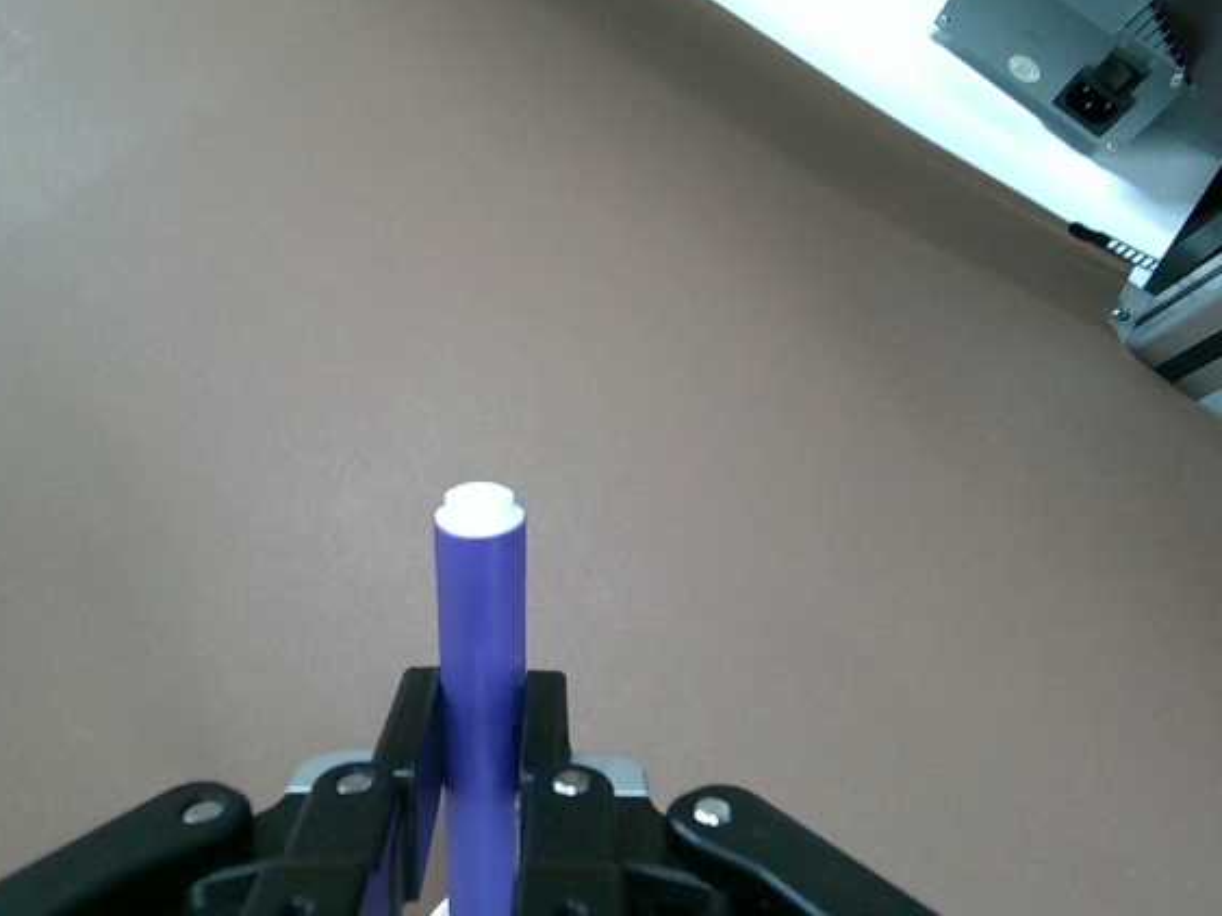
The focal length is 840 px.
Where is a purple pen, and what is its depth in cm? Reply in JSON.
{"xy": [480, 524], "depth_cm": 13.9}
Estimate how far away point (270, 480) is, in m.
0.33
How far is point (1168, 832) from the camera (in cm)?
29.7
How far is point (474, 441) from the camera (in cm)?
34.0
